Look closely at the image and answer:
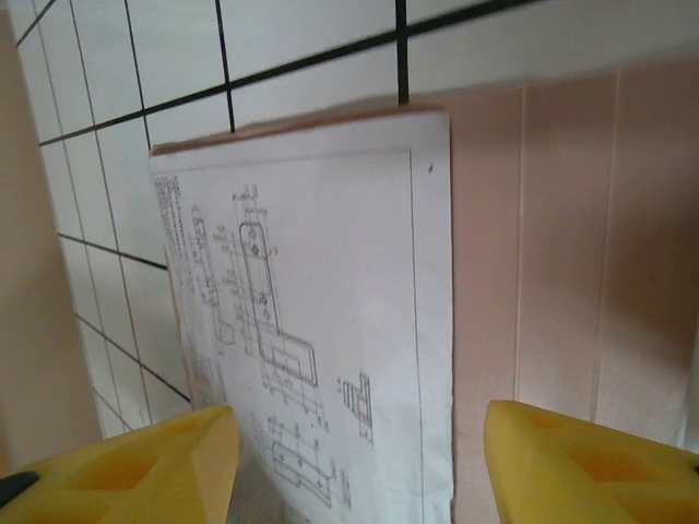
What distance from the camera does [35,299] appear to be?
0.54 m

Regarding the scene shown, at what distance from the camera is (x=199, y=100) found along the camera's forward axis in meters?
0.22

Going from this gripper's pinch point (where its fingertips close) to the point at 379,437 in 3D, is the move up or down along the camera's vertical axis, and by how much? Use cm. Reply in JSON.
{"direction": "down", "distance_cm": 3.3}

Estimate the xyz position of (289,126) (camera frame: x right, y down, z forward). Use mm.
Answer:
(-23, -56, 170)

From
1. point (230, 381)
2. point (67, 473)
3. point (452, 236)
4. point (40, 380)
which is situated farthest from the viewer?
point (40, 380)

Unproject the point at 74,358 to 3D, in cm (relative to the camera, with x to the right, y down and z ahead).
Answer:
(-36.7, 12.3, 57.1)

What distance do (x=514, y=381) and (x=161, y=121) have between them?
9.25 inches

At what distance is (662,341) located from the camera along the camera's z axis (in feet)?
0.31

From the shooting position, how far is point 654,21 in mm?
85

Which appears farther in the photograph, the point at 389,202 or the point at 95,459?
the point at 389,202

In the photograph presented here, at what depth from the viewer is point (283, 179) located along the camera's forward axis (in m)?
0.18

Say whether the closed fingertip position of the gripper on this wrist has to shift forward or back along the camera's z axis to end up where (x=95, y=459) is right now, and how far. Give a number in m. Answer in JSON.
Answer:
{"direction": "back", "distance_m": 0.024}

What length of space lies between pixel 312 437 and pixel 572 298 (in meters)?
0.14

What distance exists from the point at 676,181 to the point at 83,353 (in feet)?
2.15

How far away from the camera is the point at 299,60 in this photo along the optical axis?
0.16 metres

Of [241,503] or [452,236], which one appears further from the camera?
[241,503]

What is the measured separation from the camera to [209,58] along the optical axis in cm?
20.1

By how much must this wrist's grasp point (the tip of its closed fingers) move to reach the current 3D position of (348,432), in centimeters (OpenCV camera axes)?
(-0.2, 3.7, 9.1)

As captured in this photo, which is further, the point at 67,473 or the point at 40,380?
the point at 40,380

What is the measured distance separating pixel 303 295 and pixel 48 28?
0.36 meters

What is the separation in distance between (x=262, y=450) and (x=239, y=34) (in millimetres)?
214

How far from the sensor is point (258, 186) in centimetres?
19.3

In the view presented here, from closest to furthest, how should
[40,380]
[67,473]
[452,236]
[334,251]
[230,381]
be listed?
1. [67,473]
2. [452,236]
3. [334,251]
4. [230,381]
5. [40,380]

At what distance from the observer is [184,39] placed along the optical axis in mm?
214

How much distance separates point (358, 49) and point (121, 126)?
22.4 centimetres

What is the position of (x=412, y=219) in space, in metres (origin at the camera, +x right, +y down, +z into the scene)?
(0.020, -0.015, 0.137)

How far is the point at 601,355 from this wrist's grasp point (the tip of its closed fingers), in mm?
62
